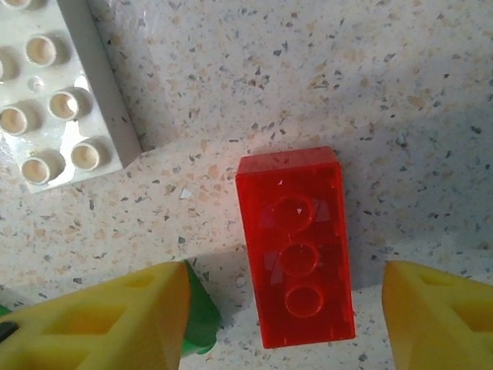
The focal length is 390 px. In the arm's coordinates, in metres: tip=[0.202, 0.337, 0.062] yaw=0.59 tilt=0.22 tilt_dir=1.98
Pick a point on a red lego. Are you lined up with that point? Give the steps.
Red lego: at (296, 259)
Going straight down, the gripper lands at: (280, 227)
Offset right in the picture ≈ 0.004 m
Offset up in the picture ≈ -0.011 m
Picture right, in the arm's axes = (cos(yaw), sin(yaw)) = (cos(0.59), sin(0.59)) = (0.831, 0.556)
Picture up, in the arm's axes = (-sin(yaw), cos(yaw)) = (-0.556, 0.831)
Move = offset right × picture right + offset up × picture up = 0.004 × (0.831, 0.556) + (-0.011) × (-0.556, 0.831) = (0.009, -0.007) m
New position = tip + move = (0.202, 0.337) + (0.009, -0.007) = (0.211, 0.330) m
Distance to move = √(0.009² + (-0.007)²) = 0.011 m
Lined up (within 0.02 m)? 0.011 < 0.02, so yes
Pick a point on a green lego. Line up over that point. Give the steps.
Green lego: at (200, 327)
Going straight down, the gripper lands at: (280, 227)
Offset right in the picture ≈ -0.029 m
Offset up in the picture ≈ -0.044 m
Picture right, in the arm's axes = (cos(yaw), sin(yaw)) = (cos(0.59), sin(0.59)) = (0.831, 0.556)
Picture up, in the arm's axes = (-sin(yaw), cos(yaw)) = (-0.556, 0.831)
Move = offset right × picture right + offset up × picture up = -0.029 × (0.831, 0.556) + (-0.044) × (-0.556, 0.831) = (0.000, -0.053) m
New position = tip + move = (0.202, 0.337) + (0.000, -0.053) = (0.202, 0.284) m
Distance to move = √(0.000² + (-0.053)²) = 0.053 m
Lined up to begin with (within 0.02 m)? 0.053 ≥ 0.02, so no
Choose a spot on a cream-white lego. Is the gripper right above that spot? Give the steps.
Cream-white lego: at (46, 74)
Going straight down, the gripper lands at: (280, 227)
Offset right in the picture ≈ -0.070 m
Offset up in the picture ≈ 0.047 m
Picture right, in the arm's axes = (cos(yaw), sin(yaw)) = (cos(0.59), sin(0.59)) = (0.831, 0.556)
Picture up, in the arm's axes = (-sin(yaw), cos(yaw)) = (-0.556, 0.831)
Move = offset right × picture right + offset up × picture up = -0.070 × (0.831, 0.556) + 0.047 × (-0.556, 0.831) = (-0.084, 0.000) m
New position = tip + move = (0.202, 0.337) + (-0.084, 0.000) = (0.118, 0.337) m
Distance to move = √((-0.084)² + 0.000²) = 0.084 m
Lined up (within 0.02 m)? 0.084 ≥ 0.02, so no
